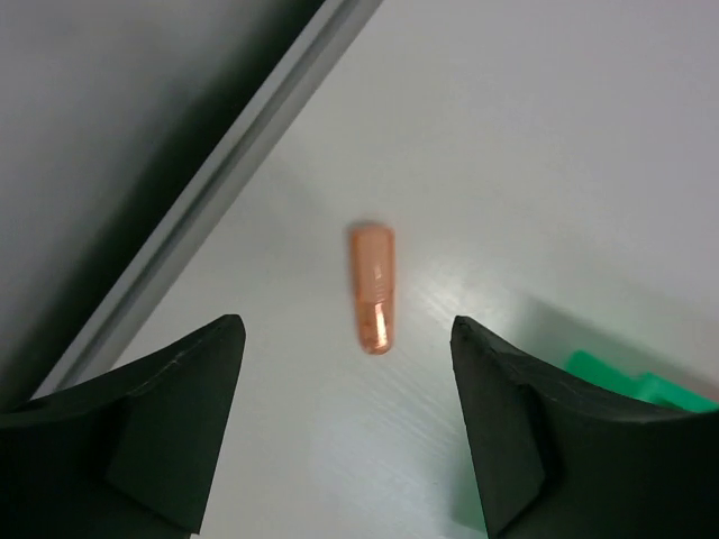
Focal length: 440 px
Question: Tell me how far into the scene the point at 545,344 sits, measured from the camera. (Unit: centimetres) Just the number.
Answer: 30.8

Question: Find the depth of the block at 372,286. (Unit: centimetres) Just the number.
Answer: 28.7

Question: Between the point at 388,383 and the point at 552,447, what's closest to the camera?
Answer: point at 552,447

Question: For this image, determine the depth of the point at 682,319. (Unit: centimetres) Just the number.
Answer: 31.2

